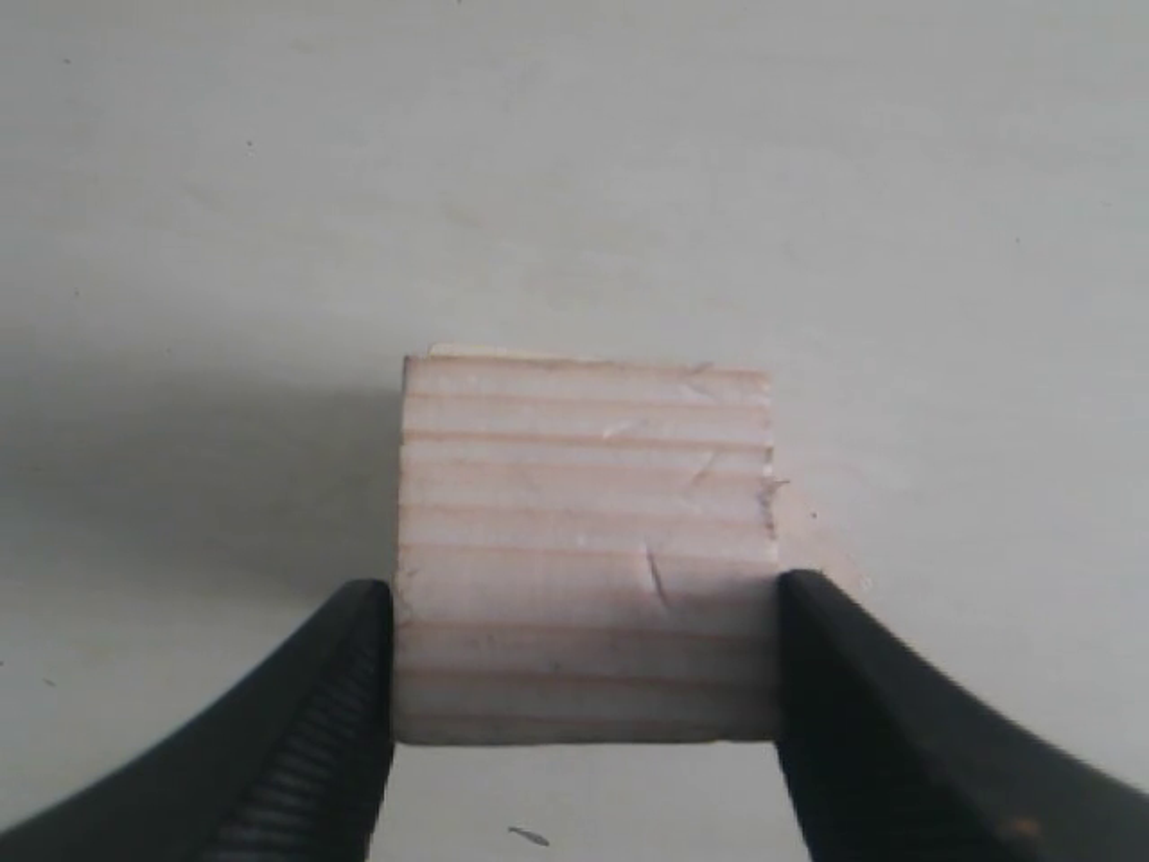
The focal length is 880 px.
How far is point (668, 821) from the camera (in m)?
0.291
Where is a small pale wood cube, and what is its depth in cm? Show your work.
Location: (587, 548)
Edges: (586, 361), (586, 740)
Span in the image = 740 - 361 = 379 px
Actual span ≈ 4.6 cm
Depth = focal length * actual span / span in the image = 880 * 4.6 / 379 = 10.7 cm
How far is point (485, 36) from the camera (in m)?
0.333
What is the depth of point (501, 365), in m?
0.113
